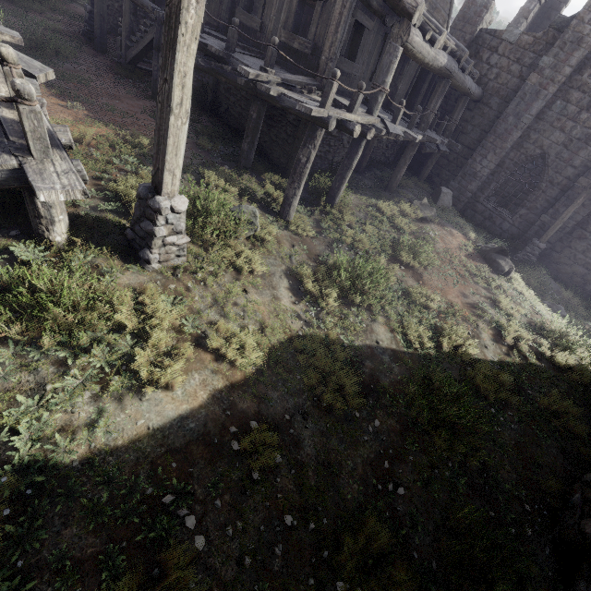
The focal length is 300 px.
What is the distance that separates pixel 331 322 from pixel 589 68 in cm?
1710

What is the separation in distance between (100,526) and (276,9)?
43.1 feet

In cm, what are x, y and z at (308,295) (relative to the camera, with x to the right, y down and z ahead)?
(30, 1, 657)

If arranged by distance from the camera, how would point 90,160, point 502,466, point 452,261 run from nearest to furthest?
point 502,466 → point 90,160 → point 452,261

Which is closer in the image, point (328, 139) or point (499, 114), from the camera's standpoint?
point (328, 139)

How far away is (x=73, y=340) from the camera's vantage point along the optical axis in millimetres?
3592

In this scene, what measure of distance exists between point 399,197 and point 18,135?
12.7m

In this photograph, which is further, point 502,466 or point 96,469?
point 502,466

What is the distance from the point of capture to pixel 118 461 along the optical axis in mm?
2898

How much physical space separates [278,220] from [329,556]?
7.38 metres

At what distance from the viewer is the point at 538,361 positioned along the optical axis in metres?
7.77

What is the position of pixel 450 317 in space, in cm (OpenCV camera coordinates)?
(420, 59, 802)

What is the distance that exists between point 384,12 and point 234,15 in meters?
5.20

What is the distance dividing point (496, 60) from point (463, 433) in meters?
18.0

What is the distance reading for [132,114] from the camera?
8852 mm

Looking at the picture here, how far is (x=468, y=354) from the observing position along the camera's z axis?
6.85 meters

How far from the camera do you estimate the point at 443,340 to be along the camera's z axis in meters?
7.27

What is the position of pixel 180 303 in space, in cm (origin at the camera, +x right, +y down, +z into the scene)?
(-180, 12, 463)

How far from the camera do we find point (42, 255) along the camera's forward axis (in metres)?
4.11

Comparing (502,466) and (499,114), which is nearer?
(502,466)

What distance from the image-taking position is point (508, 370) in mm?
7125

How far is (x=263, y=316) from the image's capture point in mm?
5652

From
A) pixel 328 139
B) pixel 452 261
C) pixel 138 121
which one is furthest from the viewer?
pixel 328 139
